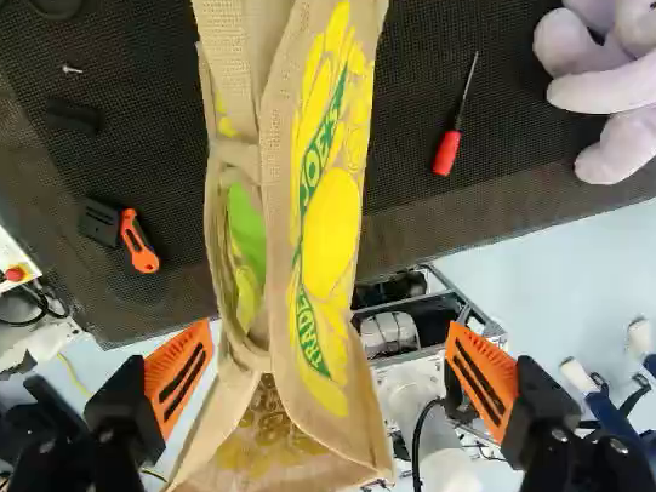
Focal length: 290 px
distance from camera to the orange-and-black cutter at [138, 242] (cm):
45.0
the red-handled screwdriver at [448, 152] distance to camera (cm):
44.5
d(the orange-and-black cutter at [138, 242], the red-handled screwdriver at [448, 152]) (cm):
49.0
